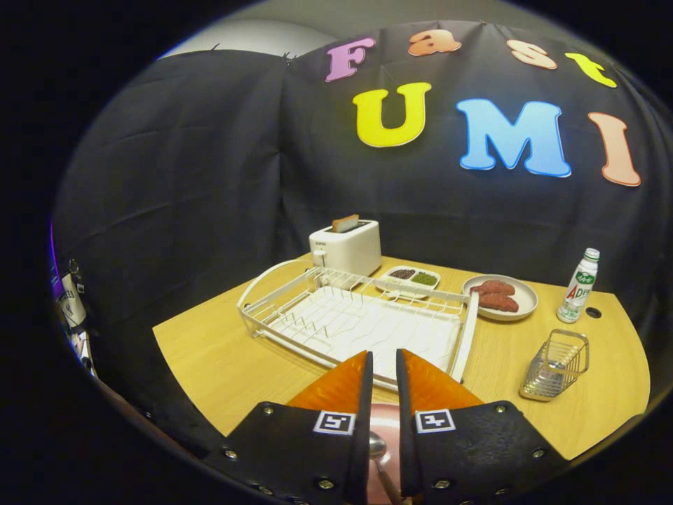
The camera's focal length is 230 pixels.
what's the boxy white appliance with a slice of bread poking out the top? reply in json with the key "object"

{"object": "toaster"}

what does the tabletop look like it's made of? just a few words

light wood or wood laminate

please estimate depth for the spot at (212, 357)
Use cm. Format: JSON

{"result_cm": 34.8}

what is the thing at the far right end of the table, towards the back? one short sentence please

it's a white bottle with a green cap and a printed label.

